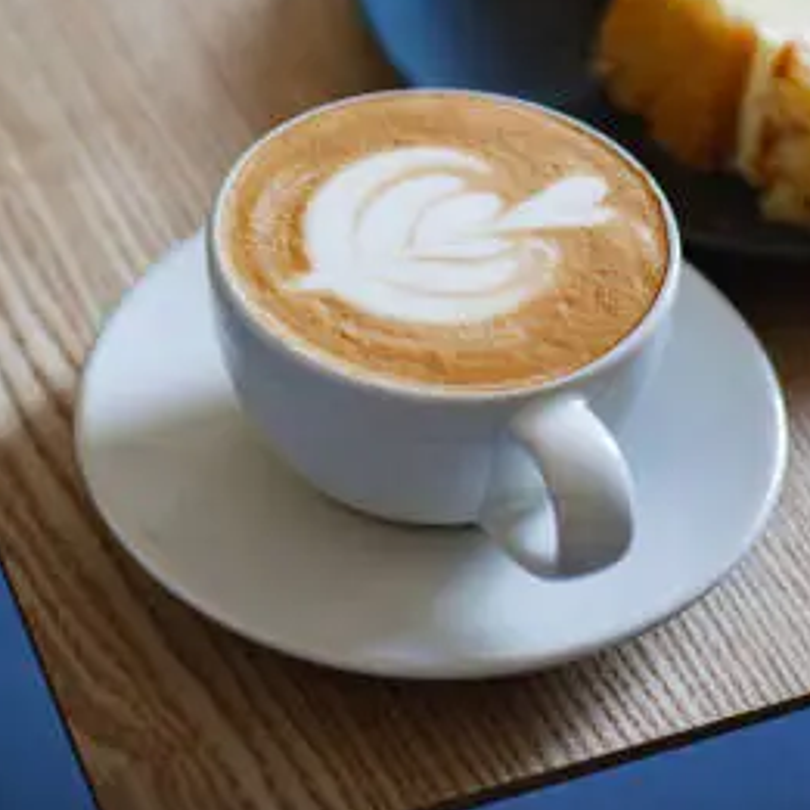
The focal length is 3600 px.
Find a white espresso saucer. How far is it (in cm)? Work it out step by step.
Position in the image: (389, 569)
Edges: (85, 476), (761, 526)
Span in pixels = sqrt((761 - 85)^2 + (526 - 476)^2) = 678 px
True span ≈ 14.0 cm
Depth = focal length * true span / span in pixels = 3600 * 14.0 / 678 = 74.3 cm
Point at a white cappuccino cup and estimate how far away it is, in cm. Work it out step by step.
Position in the image: (395, 287)
Edges: (283, 125), (612, 560)
Span in pixels = sqrt((612 - 283)^2 + (560 - 125)^2) = 545 px
True span ≈ 10.9 cm
Depth = focal length * true span / span in pixels = 3600 * 10.9 / 545 = 72.0 cm
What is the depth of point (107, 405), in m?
0.764
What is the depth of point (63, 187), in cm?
85.1
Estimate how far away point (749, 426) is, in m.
0.766
